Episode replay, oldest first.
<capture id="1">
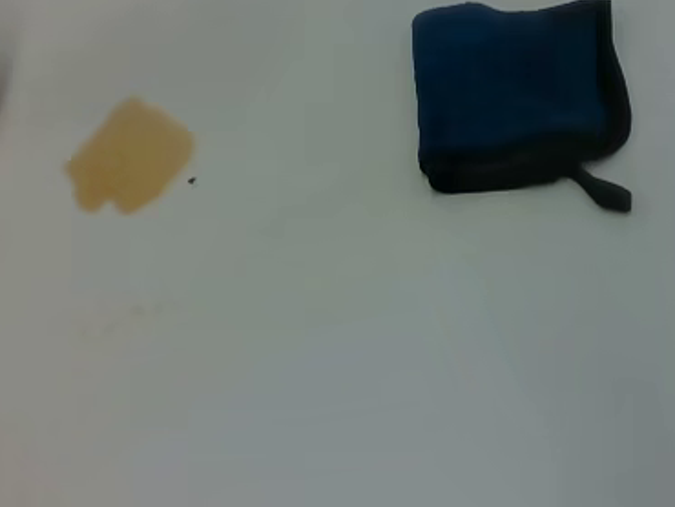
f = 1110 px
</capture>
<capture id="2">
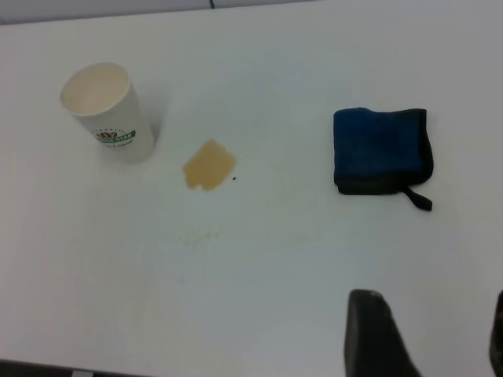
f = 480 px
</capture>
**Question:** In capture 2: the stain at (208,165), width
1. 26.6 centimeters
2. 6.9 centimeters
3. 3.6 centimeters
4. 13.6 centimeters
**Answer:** 2

